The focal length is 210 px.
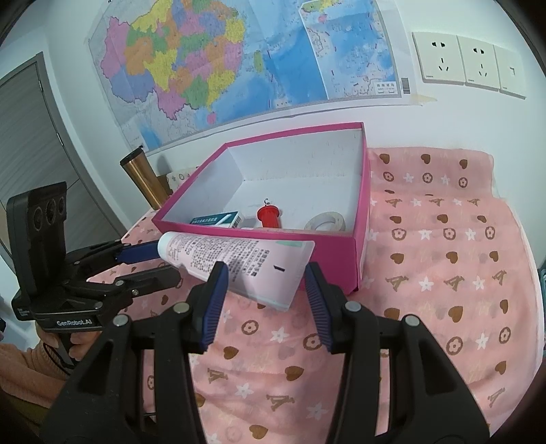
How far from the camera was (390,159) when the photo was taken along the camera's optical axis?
307 mm

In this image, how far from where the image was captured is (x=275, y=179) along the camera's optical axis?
1.486 feet

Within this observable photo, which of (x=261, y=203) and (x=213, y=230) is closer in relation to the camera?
(x=213, y=230)

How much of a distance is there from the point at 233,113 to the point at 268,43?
0.588ft

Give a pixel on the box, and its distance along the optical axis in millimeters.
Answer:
[341,259], 170 millimeters

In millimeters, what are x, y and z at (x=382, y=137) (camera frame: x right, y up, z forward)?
(209, 139, 315)

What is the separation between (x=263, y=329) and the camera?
0.22 m

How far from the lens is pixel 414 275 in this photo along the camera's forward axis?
191 mm

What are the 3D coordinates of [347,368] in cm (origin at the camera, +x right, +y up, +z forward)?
(2.5, -4.7, 4.7)

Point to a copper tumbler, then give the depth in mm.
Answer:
[143, 177], 537 mm

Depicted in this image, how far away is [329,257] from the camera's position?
0.17 meters

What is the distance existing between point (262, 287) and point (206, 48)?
460mm

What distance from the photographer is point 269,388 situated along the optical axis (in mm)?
157

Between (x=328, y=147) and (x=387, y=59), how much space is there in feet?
0.64

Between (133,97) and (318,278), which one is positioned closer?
(318,278)

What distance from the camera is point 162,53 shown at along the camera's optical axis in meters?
0.36

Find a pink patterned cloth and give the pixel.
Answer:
[443,273]

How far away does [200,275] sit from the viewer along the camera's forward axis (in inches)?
5.83

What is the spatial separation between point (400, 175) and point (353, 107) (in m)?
0.15

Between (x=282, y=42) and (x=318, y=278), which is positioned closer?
(x=318, y=278)
